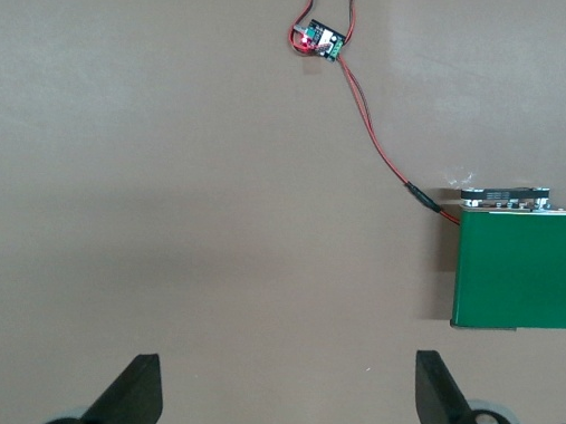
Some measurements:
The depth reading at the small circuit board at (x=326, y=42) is 54cm.
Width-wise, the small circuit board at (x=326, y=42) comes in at 3cm.
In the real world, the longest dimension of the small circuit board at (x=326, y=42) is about 6cm.
